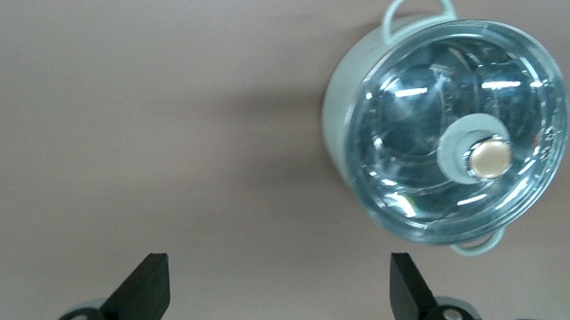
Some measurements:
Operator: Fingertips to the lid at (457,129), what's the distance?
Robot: roughly 23.8 centimeters
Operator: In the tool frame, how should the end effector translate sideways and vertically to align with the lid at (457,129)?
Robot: right: 15.0 centimeters; up: 3.8 centimeters
